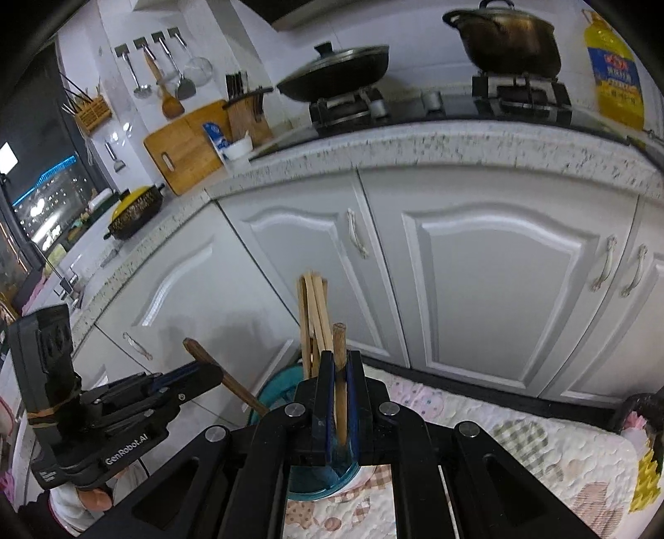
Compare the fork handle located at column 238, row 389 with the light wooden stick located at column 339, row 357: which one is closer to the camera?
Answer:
The light wooden stick.
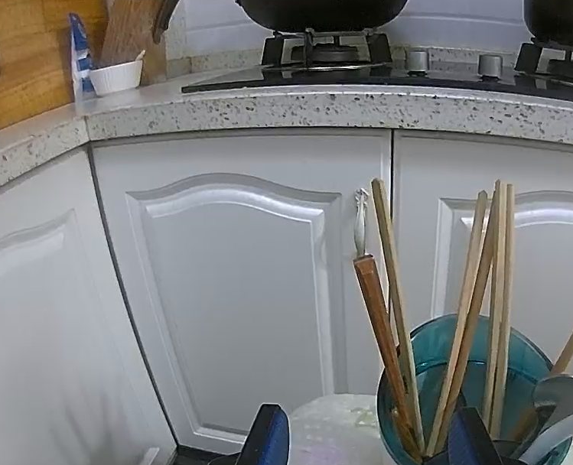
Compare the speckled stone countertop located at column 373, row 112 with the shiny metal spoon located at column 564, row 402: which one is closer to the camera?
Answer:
The shiny metal spoon.
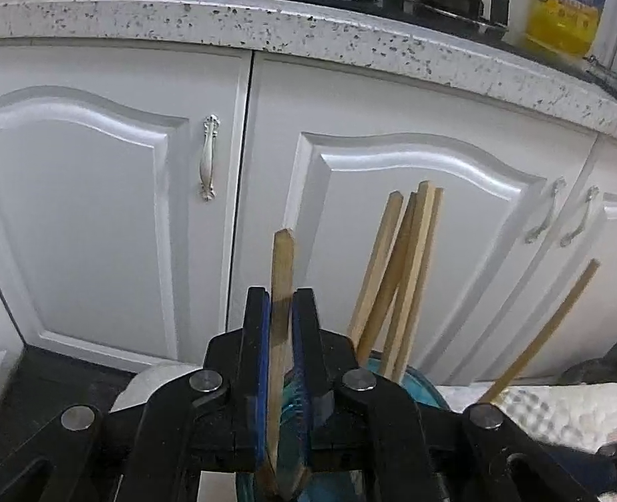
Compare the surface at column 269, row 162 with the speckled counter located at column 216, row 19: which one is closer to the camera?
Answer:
The speckled counter located at column 216, row 19.
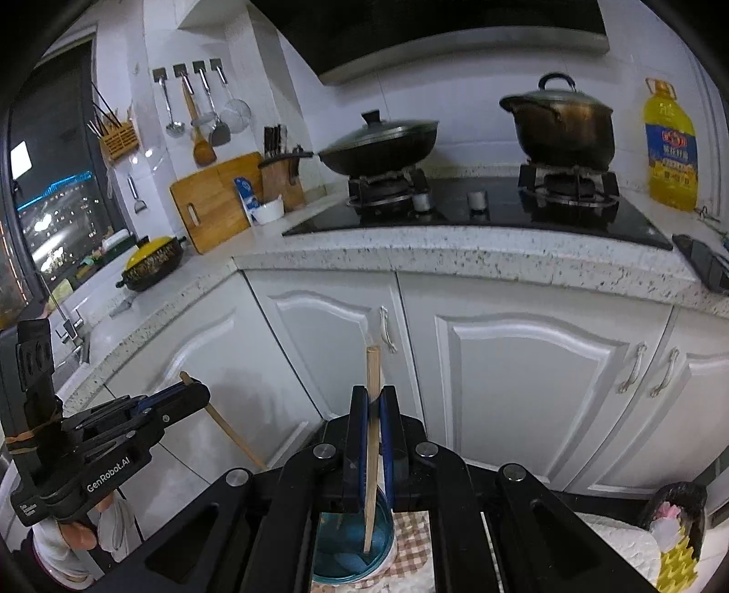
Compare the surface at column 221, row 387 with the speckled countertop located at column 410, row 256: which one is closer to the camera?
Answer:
The speckled countertop located at column 410, row 256.
